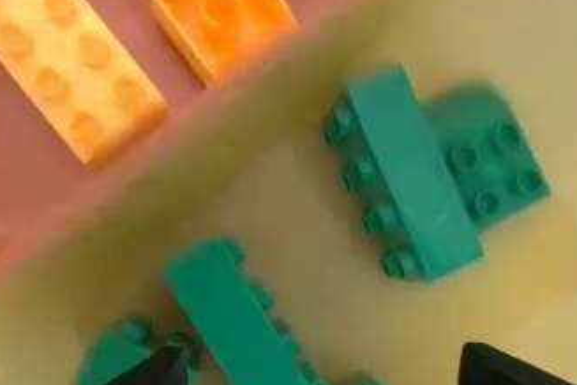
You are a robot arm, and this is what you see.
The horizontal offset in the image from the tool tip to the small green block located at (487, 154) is 2.4 in right.
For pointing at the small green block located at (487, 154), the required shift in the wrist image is up.
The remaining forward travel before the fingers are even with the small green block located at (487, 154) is 3.6 in.
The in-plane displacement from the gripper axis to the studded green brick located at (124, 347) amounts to 2.0 in left and 0.9 in down.
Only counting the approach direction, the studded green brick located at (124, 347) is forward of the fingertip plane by 2.1 in.
